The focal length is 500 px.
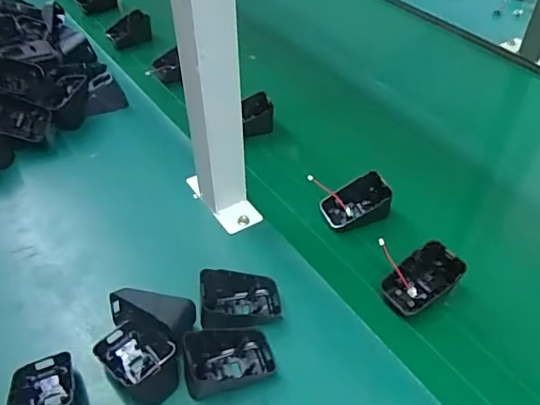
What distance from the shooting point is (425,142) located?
2.330 feet

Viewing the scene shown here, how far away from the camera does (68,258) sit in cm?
48.7

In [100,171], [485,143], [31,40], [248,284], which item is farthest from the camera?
[485,143]

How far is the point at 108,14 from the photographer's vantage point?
2.861 ft

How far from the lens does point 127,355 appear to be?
41.1 centimetres

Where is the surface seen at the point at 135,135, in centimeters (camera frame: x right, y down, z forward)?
(-16.7, -8.3, 63.2)

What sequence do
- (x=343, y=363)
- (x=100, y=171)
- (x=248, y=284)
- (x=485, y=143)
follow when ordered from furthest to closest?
(x=485, y=143) → (x=100, y=171) → (x=248, y=284) → (x=343, y=363)

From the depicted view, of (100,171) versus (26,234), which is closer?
(26,234)

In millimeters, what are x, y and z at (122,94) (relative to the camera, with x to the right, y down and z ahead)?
(-194, -141, 670)

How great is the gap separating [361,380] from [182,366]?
0.144 meters

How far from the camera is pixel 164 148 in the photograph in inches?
24.07

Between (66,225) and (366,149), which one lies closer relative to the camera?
(66,225)

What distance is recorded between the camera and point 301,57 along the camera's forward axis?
0.812 m

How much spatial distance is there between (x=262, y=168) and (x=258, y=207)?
0.244 feet

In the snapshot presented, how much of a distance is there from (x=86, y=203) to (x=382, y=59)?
492 millimetres

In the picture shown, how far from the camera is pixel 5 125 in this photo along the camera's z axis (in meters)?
0.578

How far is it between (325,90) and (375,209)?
1.011 ft

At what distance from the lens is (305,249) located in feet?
1.675

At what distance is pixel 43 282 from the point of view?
0.466 m

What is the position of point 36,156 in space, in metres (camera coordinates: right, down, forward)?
(-0.267, -0.053, 0.585)

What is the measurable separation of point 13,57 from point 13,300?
1.056ft

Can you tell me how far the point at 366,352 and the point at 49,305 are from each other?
0.281m

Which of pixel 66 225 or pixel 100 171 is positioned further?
pixel 100 171
